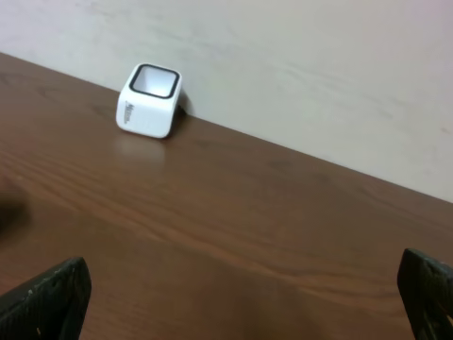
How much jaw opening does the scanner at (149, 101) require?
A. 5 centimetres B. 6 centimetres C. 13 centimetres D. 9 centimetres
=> D
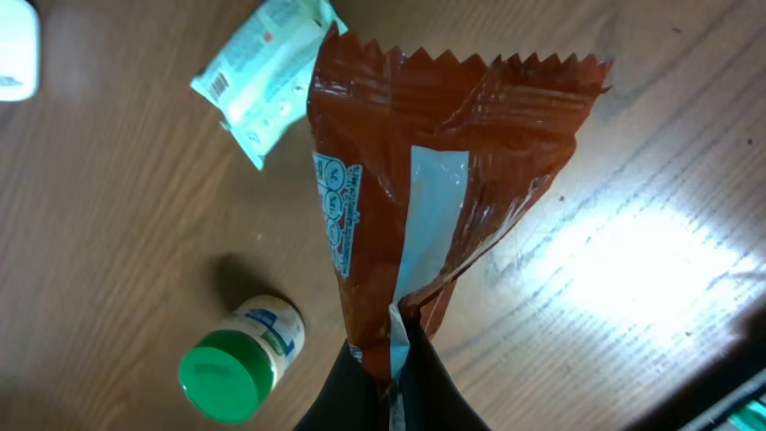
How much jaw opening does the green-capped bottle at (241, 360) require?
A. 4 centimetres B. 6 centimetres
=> B
